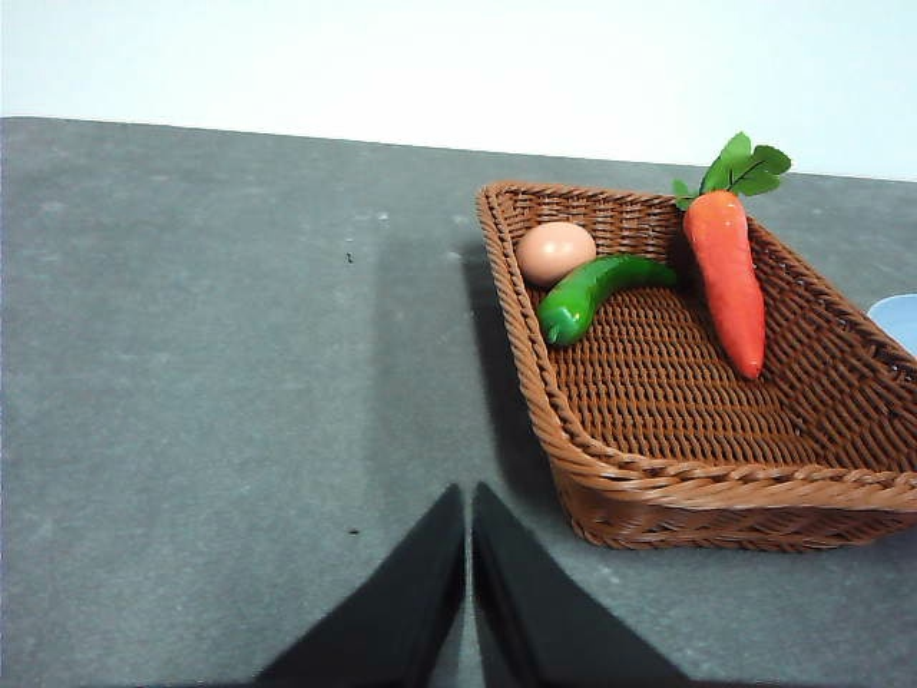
- estimated width of the red-orange carrot at (714, 218): 3.1 centimetres
- the red-orange carrot at (714, 218) vs the green pepper nearer camera: the green pepper
- range the red-orange carrot at (714, 218) to the green pepper at (568, 308): 13.7 centimetres
